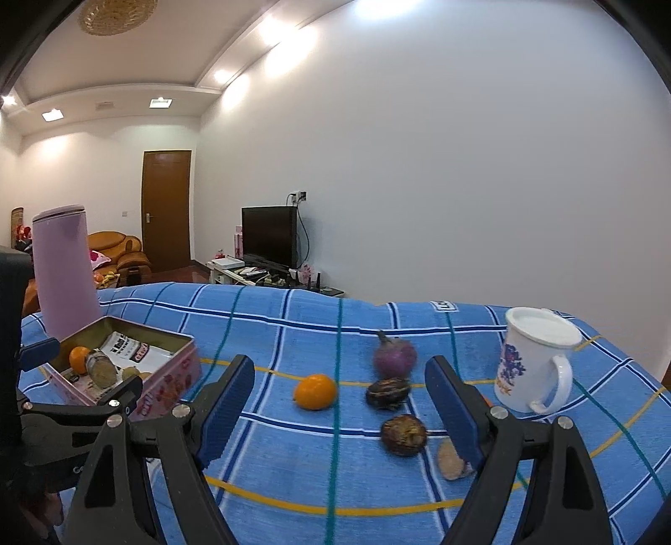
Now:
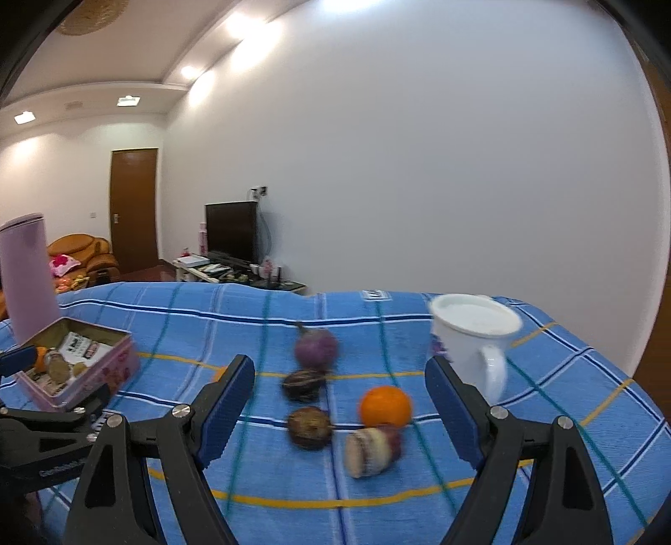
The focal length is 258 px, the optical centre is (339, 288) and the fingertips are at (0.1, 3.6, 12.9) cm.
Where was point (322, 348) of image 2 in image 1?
[405, 357]
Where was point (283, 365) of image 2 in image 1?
[360, 374]
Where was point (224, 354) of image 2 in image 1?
[297, 362]
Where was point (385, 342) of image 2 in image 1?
[456, 352]
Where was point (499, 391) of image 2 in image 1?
[566, 396]
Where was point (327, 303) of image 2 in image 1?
[400, 312]
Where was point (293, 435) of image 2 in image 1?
[391, 443]
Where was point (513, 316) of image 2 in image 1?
[574, 329]
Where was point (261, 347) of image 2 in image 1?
[337, 356]
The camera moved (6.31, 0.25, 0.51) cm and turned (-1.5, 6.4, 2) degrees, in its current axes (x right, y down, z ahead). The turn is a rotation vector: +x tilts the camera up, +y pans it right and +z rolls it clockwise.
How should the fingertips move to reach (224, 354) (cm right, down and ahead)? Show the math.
Match in image 1: (297, 362)
Lens distortion: too large to triangulate
Depth by eye ≈ 30.0 cm
Right of the camera ≈ -14.7 cm
Down from the camera ≈ 8.4 cm
Offset = (right, down, depth) - fingertips = (-14.7, 8.4, 30.0) - (0.1, 3.6, 12.9) = (-14.8, 4.8, 17.1) cm
Is that point where the fingertips would close? no
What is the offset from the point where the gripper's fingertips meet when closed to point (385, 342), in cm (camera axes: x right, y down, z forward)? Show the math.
Match in image 1: (456, 352)
Lens distortion: too large to triangulate
Depth by eye ≈ 32.5 cm
Right of the camera = (x - centre x) · depth / focal length = (385 - 339) · 32.5 / 258 = 5.8 cm
Down from the camera = (y - centre y) · depth / focal length = (342 - 288) · 32.5 / 258 = 6.8 cm
Offset = (right, down, depth) - fingertips = (5.8, 6.8, 32.5) - (0.1, 3.6, 12.9) = (5.7, 3.2, 19.6) cm
Is that point where the fingertips would close? no
